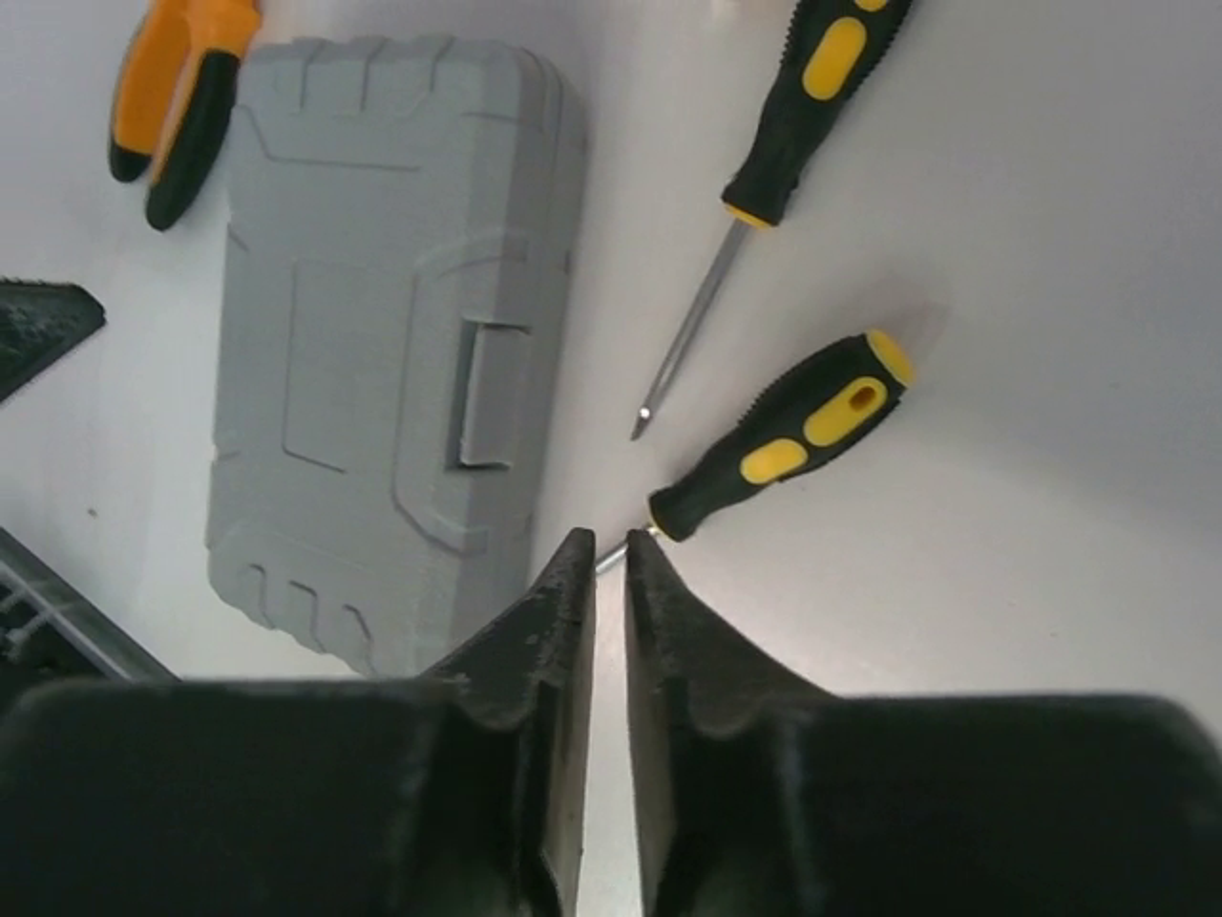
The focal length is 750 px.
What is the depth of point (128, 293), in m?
0.356
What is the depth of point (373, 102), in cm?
21.5
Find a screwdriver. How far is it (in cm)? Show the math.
Pixel: (833, 400)
Edge pixels: (752, 408), (800, 475)
Size in the image = sqrt((800 - 752)**2 + (475 - 408)**2) = 82 px
True size ~ 2.2 cm
Depth = focal length * true size / size in the image = 750 * 2.2 / 82 = 20.1 cm
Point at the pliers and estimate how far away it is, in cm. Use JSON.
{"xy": [176, 94], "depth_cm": 32.5}
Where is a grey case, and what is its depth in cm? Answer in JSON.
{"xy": [409, 176], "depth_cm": 21.2}
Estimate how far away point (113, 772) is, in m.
0.031
